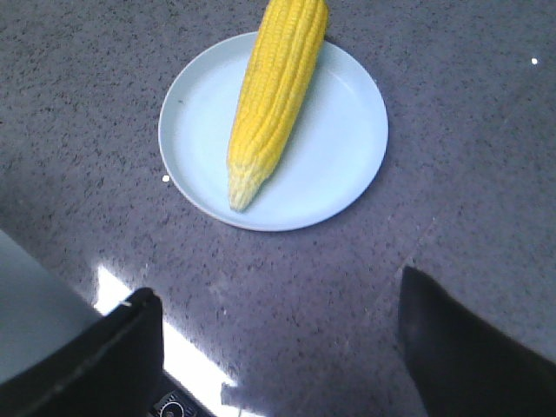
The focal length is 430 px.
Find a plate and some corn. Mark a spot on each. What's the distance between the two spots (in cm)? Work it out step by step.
Plate: pixel (333, 155), depth ~ 35.4 cm
Corn: pixel (282, 61), depth ~ 32.2 cm
Difference across the image ~ 8.0 cm
Depth difference = 35.4 - 32.2 = 3.2 cm
Straight-line distance = sqrt(difference across the image**2 + depth difference**2) = sqrt(8.0**2 + 3.2**2) = 8.6 cm
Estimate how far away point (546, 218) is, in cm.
33.6
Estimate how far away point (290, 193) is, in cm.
34.3
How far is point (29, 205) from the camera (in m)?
0.34
